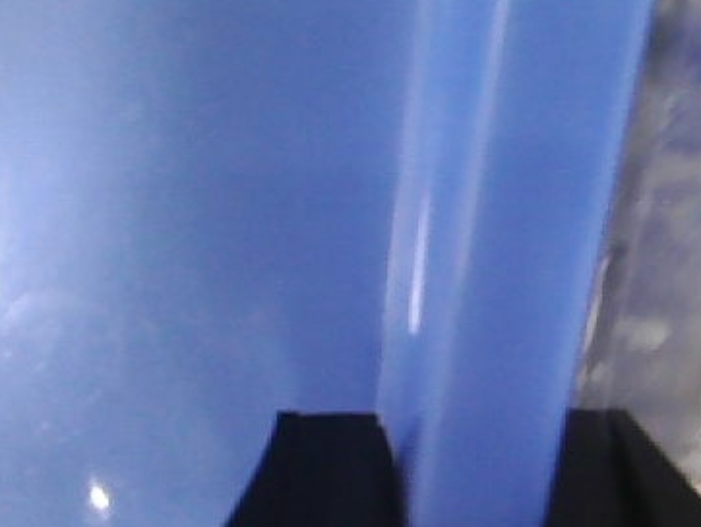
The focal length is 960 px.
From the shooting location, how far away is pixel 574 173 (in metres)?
0.085

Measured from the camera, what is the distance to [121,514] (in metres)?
0.183

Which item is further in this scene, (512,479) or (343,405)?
(343,405)

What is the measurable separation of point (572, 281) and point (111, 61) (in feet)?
0.416

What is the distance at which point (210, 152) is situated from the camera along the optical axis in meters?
0.184

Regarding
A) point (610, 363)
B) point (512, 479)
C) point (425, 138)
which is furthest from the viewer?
point (610, 363)

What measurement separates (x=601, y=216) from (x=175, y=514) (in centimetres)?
12.0

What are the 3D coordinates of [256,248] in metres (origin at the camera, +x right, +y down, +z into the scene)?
(-0.017, -0.003, 0.181)

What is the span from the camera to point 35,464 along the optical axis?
0.607 ft

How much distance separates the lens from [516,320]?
0.090 metres

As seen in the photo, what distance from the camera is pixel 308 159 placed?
182mm

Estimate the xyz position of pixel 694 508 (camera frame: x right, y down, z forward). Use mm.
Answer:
(32, 23, 88)

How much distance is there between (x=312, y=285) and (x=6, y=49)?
7.6 centimetres

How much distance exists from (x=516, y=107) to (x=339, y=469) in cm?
4.1

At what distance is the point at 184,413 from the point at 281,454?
8.2cm

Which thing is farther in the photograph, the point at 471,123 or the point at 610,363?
the point at 610,363

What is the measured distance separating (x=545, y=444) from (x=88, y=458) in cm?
11.5

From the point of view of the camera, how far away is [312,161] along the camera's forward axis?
182 mm

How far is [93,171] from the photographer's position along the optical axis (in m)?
0.186

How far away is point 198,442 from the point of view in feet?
0.596

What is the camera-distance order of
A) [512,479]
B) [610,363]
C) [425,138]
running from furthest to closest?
[610,363], [425,138], [512,479]

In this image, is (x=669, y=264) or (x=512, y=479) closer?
(x=512, y=479)

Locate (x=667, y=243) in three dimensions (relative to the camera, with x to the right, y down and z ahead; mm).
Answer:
(73, -5, 217)
